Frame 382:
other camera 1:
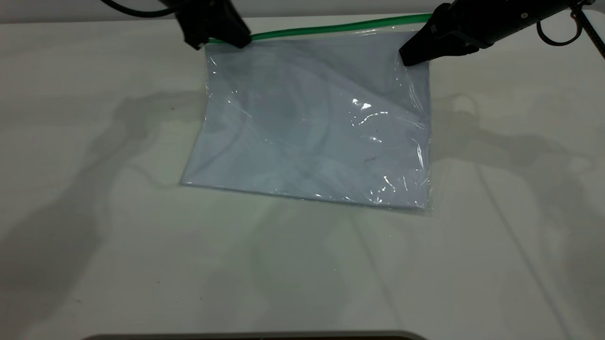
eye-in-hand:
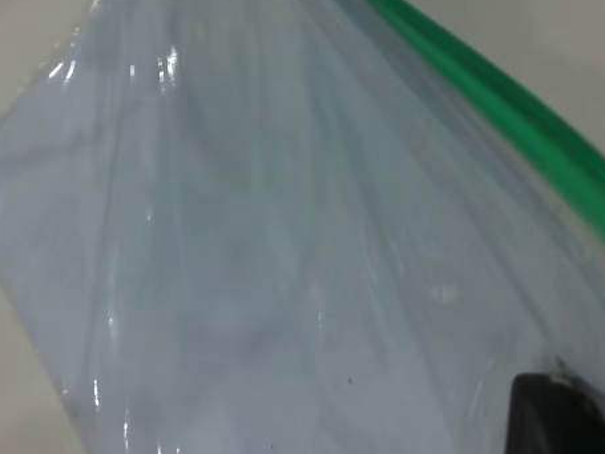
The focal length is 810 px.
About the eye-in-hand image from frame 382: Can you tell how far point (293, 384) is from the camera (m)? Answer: approx. 0.249 m
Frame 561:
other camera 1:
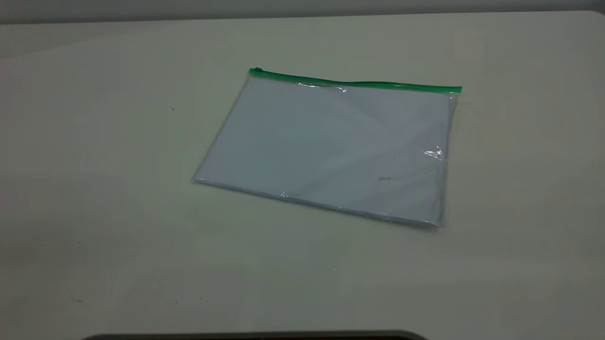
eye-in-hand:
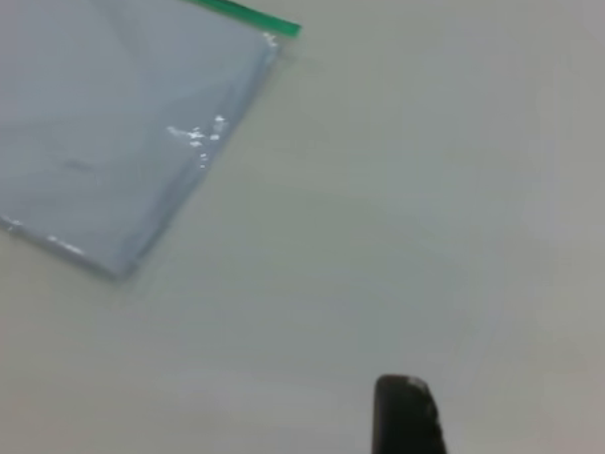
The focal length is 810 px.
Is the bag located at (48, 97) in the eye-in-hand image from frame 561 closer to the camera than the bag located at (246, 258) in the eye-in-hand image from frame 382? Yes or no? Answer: no
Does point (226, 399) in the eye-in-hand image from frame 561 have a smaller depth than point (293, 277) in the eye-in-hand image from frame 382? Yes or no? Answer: no
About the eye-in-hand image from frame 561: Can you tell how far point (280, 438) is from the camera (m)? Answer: approx. 0.462 m
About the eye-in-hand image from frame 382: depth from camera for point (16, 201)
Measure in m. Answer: approx. 0.305 m
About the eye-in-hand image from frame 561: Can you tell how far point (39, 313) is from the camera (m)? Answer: approx. 0.481 m
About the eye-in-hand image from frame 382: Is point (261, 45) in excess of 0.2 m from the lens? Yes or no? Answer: yes
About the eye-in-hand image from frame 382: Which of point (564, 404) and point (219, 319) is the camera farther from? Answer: point (219, 319)
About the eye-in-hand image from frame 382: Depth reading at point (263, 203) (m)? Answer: approx. 0.266 m
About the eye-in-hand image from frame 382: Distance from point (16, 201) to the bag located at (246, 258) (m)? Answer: approx. 0.102 m
